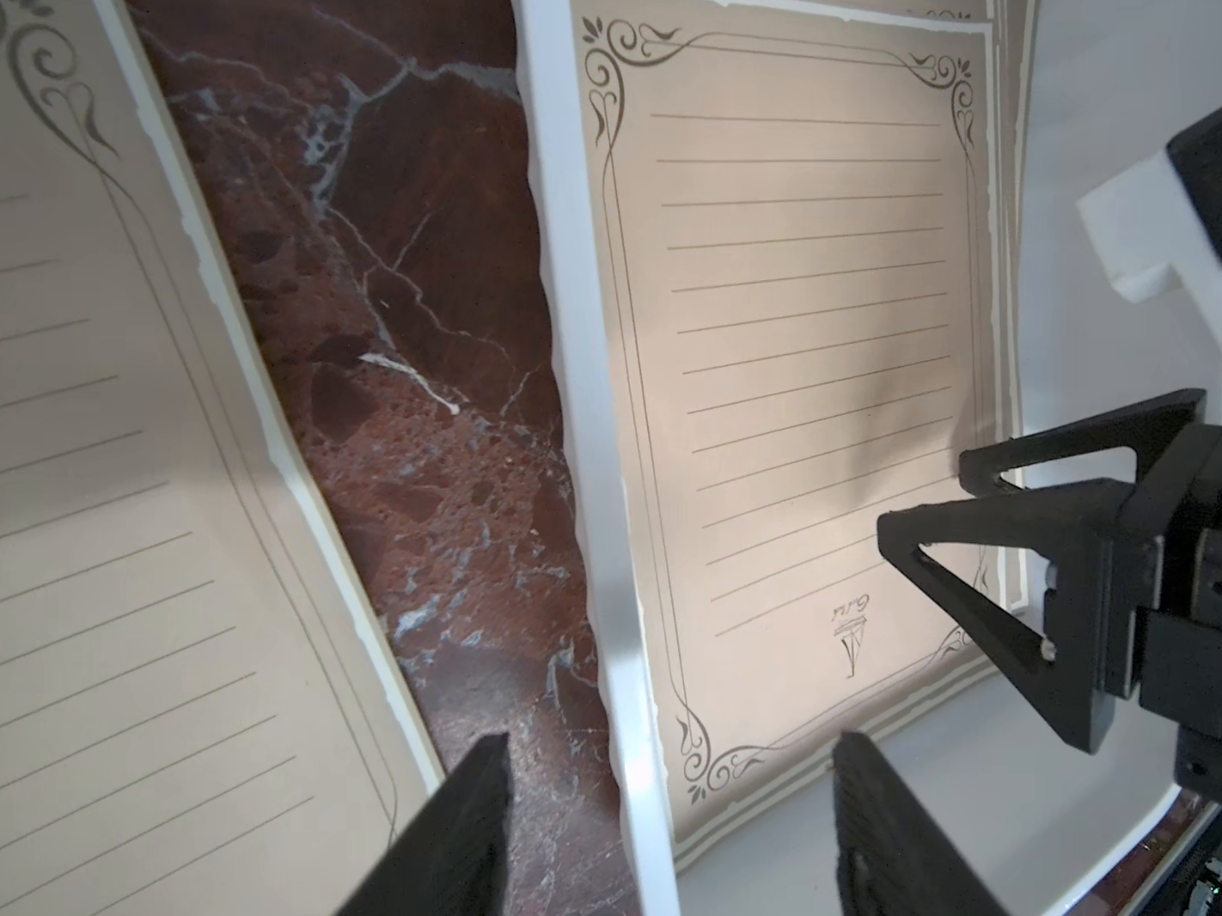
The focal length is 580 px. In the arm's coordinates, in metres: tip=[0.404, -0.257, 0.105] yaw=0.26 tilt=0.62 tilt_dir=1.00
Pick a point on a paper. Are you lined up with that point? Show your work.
Paper: at (146, 763)
Going straight down, the gripper lands at: (630, 710)
Error right in the image: about -0.091 m
Error up in the image: about -0.024 m
Image right, in the arm's axes = (cos(yaw), sin(yaw)) = (cos(0.26), sin(0.26)) = (0.966, 0.257)
Image up, in the arm's axes = (-sin(yaw), cos(yaw)) = (-0.257, 0.966)
Move = error right * image right + error up * image up = -0.091 * (0.966, 0.257) + (-0.024) * (-0.257, 0.966) = (-0.082, -0.047) m
New position = tip + move = (0.404, -0.257) + (-0.082, -0.047) = (0.322, -0.304) m
Length of the move = sqrt((-0.082)^2 + (-0.047)^2) = 0.095 m
Lined up (within 0.02 m)? 0.095 >= 0.02, so no
